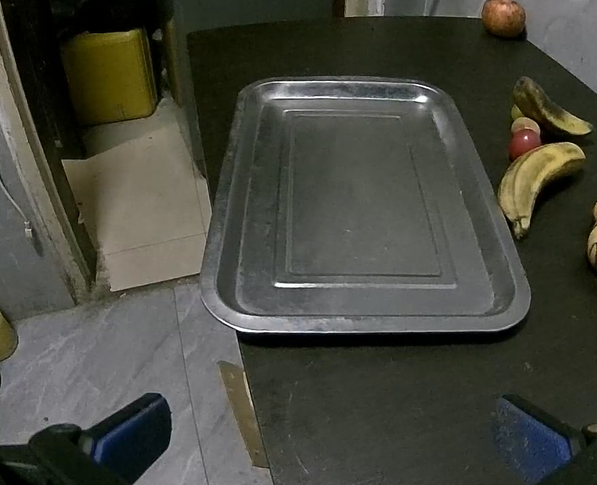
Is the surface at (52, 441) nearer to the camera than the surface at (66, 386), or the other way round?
The surface at (52, 441).

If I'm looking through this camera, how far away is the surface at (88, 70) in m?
1.550 m.

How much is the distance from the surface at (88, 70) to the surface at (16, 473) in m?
1.737 m.

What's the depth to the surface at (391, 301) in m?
0.298 m.

